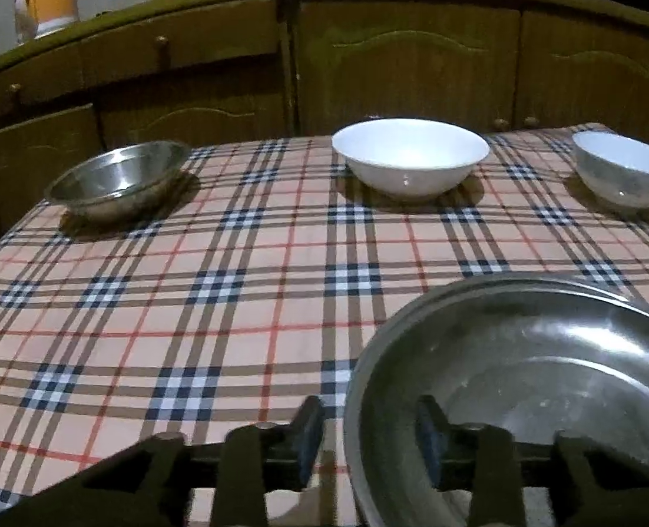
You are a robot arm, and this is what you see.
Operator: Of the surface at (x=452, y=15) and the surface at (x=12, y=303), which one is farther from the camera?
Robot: the surface at (x=452, y=15)
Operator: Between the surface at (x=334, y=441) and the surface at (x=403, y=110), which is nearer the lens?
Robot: the surface at (x=334, y=441)
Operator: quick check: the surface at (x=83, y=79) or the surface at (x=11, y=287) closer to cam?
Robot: the surface at (x=11, y=287)
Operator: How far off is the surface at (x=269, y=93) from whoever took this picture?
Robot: approx. 71.8 cm
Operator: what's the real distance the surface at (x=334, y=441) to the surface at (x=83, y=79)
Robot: approx. 79.5 cm
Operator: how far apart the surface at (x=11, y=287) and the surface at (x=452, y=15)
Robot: approx. 70.7 cm
